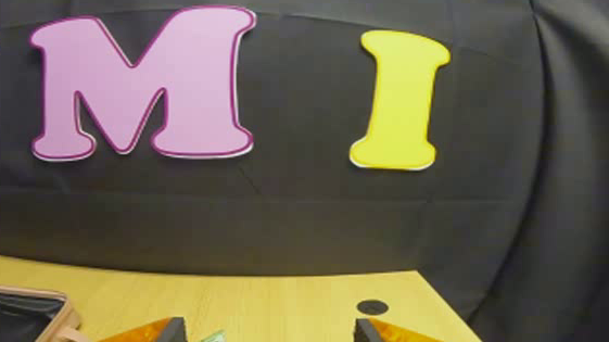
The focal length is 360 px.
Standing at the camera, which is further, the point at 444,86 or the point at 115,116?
the point at 444,86

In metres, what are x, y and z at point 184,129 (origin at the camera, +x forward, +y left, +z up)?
(0.515, 0.186, 0.075)

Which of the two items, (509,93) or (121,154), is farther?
(509,93)

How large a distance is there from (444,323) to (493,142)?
1.392 ft

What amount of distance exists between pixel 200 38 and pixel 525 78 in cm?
69.5

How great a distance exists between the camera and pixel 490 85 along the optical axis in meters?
0.636

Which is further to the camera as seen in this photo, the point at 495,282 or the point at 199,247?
the point at 495,282

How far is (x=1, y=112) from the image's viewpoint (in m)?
0.432

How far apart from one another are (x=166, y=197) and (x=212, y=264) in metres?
0.177

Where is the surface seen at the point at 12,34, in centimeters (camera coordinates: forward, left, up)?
(40.4, 50.0, 29.4)

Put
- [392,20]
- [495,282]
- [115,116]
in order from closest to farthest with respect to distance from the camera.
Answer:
1. [115,116]
2. [392,20]
3. [495,282]

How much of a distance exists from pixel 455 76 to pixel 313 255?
0.483m

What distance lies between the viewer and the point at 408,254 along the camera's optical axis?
0.696 m

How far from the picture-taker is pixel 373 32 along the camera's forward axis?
21.68 inches

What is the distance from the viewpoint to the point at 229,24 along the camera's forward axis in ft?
1.620

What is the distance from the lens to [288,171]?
0.577 meters

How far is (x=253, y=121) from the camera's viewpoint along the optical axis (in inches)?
21.25

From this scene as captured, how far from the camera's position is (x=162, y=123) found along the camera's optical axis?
504 mm

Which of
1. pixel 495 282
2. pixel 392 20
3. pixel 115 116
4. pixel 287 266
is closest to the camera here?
pixel 115 116

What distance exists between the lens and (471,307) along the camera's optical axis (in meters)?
0.796

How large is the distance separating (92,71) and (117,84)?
2.07 inches

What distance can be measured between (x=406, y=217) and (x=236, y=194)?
0.336 m

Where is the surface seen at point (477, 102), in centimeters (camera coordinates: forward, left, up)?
(63.5, -35.4, 16.1)
